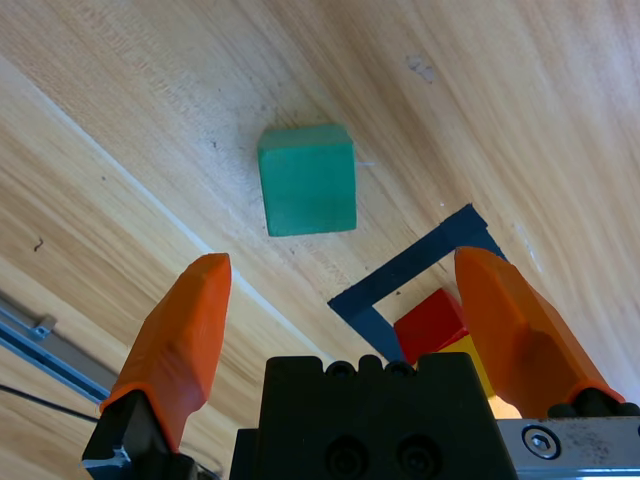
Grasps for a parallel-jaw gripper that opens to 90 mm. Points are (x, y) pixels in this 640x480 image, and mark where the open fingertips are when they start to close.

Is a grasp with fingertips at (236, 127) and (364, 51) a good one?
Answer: No

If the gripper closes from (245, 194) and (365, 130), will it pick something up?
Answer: Yes

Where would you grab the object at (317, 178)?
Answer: [[244, 178], [370, 166]]

